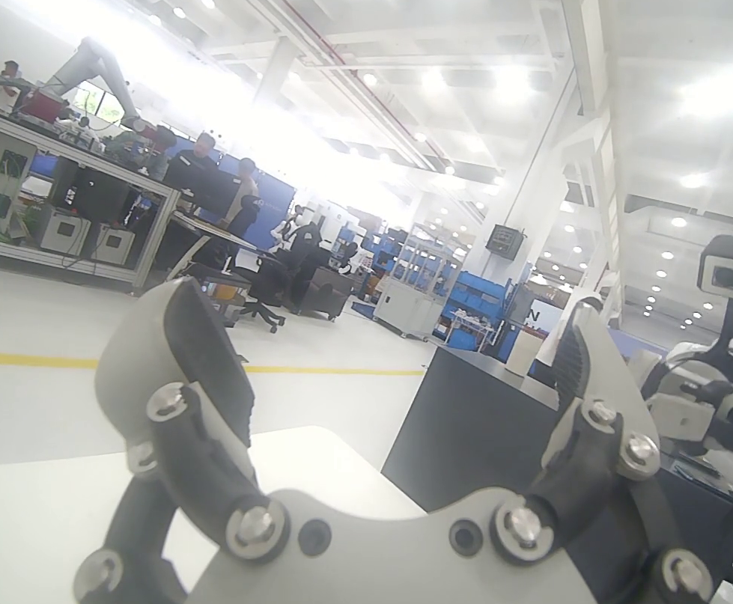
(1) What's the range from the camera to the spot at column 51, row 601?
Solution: Its depth is about 0.32 meters.
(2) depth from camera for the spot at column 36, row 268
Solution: Around 2.83 meters.
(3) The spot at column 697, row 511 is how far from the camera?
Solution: I'd estimate 0.62 meters.
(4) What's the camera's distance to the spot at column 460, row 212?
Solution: About 6.87 meters from the camera.
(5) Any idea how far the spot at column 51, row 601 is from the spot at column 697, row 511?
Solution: Somewhere around 0.99 meters.
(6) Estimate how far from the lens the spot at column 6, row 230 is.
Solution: It's 2.52 meters away.
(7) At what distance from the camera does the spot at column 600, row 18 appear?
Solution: It's roughly 3.18 meters from the lens.
